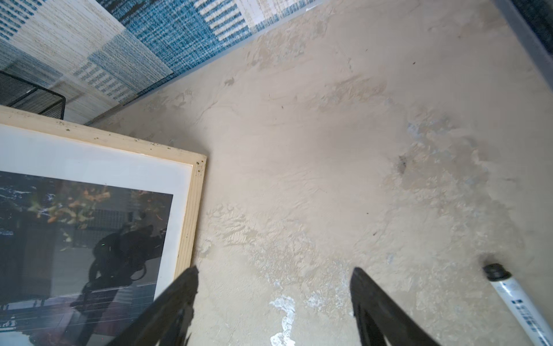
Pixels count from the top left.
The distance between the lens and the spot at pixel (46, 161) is 240 mm.
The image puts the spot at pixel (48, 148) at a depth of 241 mm.
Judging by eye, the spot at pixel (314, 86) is 298 mm from the camera.
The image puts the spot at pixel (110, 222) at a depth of 265 mm.
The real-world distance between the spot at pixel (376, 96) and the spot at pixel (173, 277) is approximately 377 mm.
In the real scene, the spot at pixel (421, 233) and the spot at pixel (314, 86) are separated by 226 mm, point to point.
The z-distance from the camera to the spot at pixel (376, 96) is 258 mm.
